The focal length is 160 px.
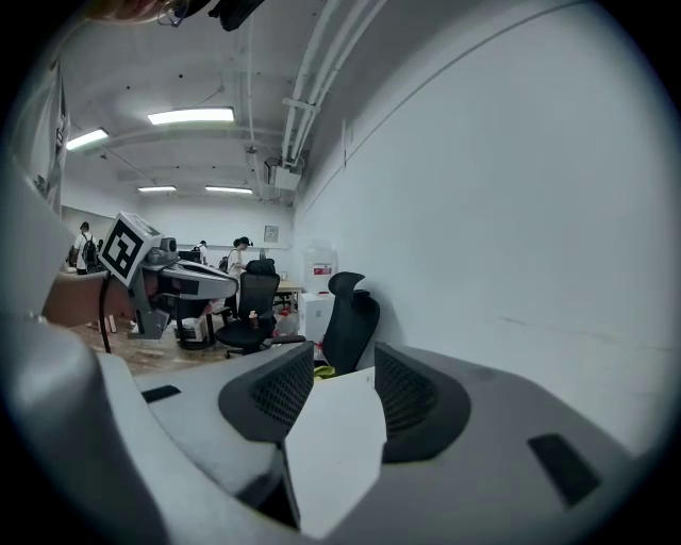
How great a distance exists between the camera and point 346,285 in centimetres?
84.6

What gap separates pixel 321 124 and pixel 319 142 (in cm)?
33.4

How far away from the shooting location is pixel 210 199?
4462mm

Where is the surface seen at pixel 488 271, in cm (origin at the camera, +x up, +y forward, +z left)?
(-1.0, 38.8, -45.0)

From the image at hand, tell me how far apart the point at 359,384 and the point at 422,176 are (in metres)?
0.914

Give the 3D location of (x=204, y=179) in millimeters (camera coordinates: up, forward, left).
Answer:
(2841, 3791, 4332)

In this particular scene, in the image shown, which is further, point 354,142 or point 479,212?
point 354,142

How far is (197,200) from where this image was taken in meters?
4.276

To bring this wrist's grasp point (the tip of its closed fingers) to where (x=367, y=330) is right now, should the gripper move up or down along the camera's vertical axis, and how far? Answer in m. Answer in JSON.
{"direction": "down", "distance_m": 0.245}

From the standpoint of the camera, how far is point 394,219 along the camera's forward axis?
812mm

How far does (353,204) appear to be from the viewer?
125.1cm

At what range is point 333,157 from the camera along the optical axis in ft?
5.780

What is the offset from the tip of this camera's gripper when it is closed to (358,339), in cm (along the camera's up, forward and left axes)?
(-31.0, 68.1, -9.3)

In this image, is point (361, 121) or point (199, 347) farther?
point (199, 347)

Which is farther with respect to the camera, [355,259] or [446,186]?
[355,259]

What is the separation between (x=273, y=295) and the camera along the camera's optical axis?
180.7 cm

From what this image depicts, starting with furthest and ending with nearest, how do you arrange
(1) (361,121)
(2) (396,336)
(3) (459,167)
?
(1) (361,121) → (2) (396,336) → (3) (459,167)

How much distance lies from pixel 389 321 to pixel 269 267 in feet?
5.187

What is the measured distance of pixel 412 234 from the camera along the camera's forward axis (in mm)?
695

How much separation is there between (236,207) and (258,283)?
4.653 meters

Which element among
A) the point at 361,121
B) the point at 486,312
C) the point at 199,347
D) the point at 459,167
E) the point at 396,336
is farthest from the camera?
the point at 199,347

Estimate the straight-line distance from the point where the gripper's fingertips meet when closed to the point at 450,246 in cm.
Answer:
59.4

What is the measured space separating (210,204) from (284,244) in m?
3.084

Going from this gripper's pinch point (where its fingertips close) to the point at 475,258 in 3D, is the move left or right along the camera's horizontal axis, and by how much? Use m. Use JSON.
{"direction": "right", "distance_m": 0.440}

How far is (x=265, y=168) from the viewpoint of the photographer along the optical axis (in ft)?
9.863

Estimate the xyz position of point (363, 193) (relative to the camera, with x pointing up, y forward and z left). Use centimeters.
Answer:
(55.6, 111.3, -16.2)

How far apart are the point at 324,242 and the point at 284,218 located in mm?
4629
